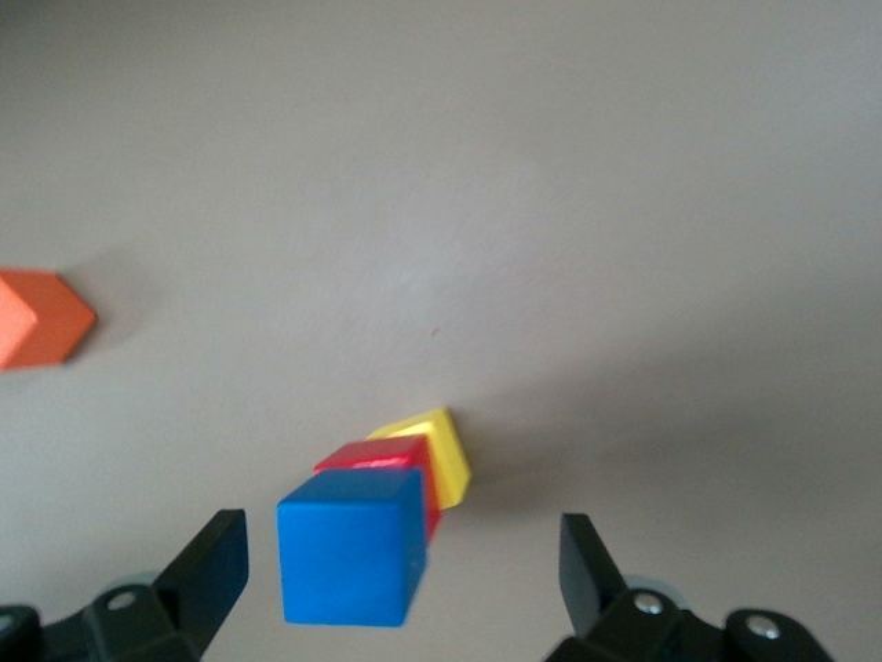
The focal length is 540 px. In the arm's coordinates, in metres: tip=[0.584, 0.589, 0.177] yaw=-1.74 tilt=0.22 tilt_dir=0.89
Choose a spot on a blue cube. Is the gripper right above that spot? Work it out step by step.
Blue cube: pixel (350, 563)
Going straight down, the gripper lands at: (478, 424)
Error right in the picture ≈ -0.032 m
Error up in the picture ≈ -0.028 m
Picture right, in the arm's axes = (cos(yaw), sin(yaw)) = (cos(-1.74), sin(-1.74)) = (-0.168, -0.986)
Picture up, in the arm's axes = (-sin(yaw), cos(yaw)) = (0.986, -0.168)
Move = error right * picture right + error up * picture up = -0.032 * (-0.168, -0.986) + (-0.028) * (0.986, -0.168) = (-0.022, 0.036) m
Target = tip + move = (0.584, 0.589) + (-0.022, 0.036) = (0.562, 0.625) m
Distance to move = sqrt((-0.022)^2 + 0.036^2) = 0.042 m
Lined up (within 0.02 m)? 0.042 >= 0.02, so no
